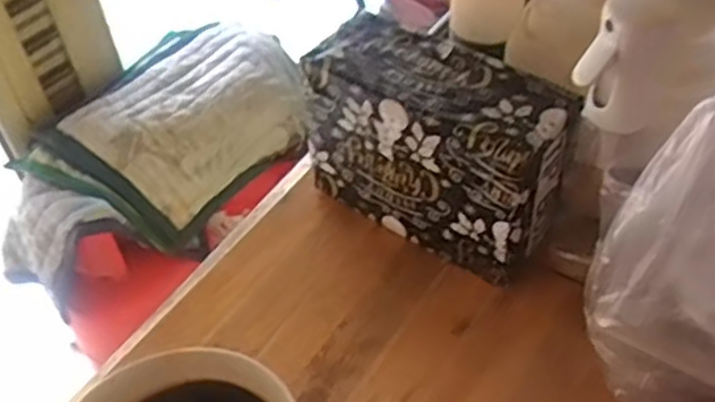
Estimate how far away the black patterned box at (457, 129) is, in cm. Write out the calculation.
Endpoints: (301, 64), (558, 197)
True size ≈ 28.0 cm
Size in the image = sqrt((558 - 301)^2 + (197 - 64)^2) = 289 px
Focal length ≈ 770 px
Distance = focal length * true size / size in the image = 770 * 28.0 / 289 = 74.6 cm
